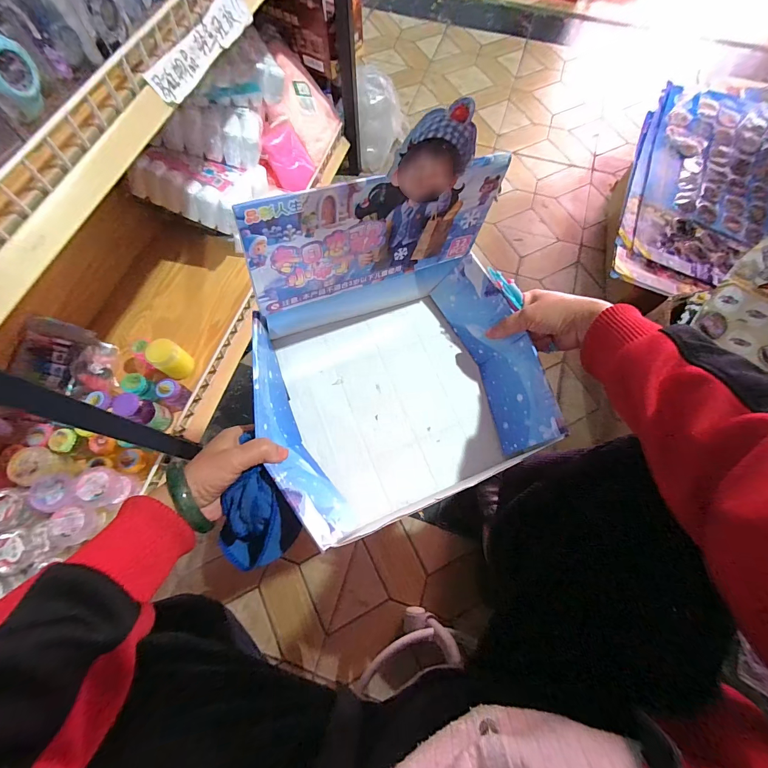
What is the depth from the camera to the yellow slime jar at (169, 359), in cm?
64.7
